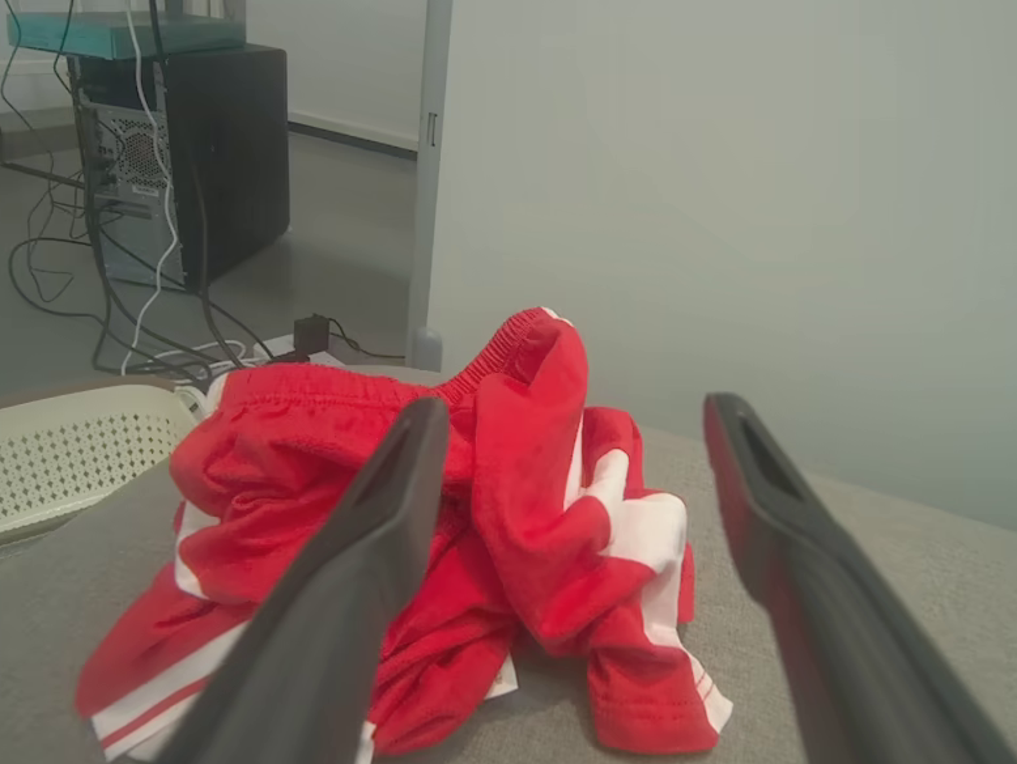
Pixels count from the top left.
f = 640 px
Prompt: If the robot picked up the computer tower and set it down at the garment @ (561, 556), would the object move farther from the camera or closer to the camera?
Response: closer

Prompt: From this view, does the computer tower appear narrower than 20 cm? True or false?
Response: false

Prompt: relative to the garment @ (561, 556), is the computer tower left or right in the picture?
Response: left

Prompt: Down or up: in the picture, where is the garment @ (561, 556) compared with the computer tower?
Response: down

